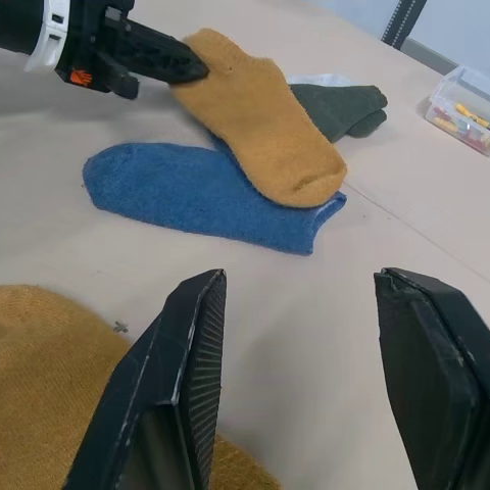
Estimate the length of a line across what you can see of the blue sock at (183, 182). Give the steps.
Real span ≈ 16.5 cm
Opposite edges: (86, 163), (333, 213)
Span in the image = sqrt((333 - 86)^2 + (213 - 163)^2) = 252 px
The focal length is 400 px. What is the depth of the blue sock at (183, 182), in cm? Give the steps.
Depth = focal length * real span / span in the image = 400 * 16.5 / 252 = 26.2 cm
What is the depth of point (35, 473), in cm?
13.4
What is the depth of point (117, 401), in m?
0.060
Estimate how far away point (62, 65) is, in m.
0.239
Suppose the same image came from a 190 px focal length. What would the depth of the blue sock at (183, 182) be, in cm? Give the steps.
Depth = focal length * real span / span in the image = 190 * 16.5 / 252 = 12.4 cm
